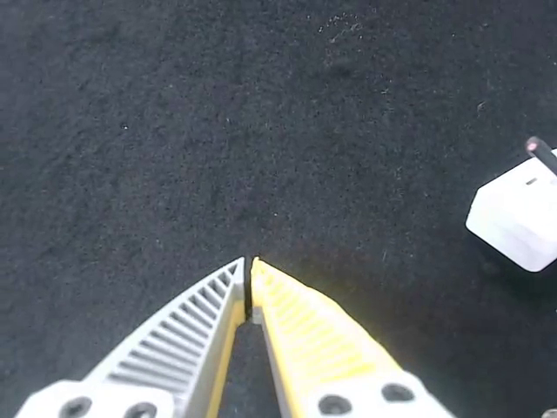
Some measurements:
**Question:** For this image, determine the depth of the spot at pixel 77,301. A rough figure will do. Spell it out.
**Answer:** six inches

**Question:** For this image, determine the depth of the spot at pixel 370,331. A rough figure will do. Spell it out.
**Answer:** six inches

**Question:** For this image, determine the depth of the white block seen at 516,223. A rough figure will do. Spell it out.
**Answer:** five inches

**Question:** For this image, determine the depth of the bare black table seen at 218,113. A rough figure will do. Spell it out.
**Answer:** seven inches

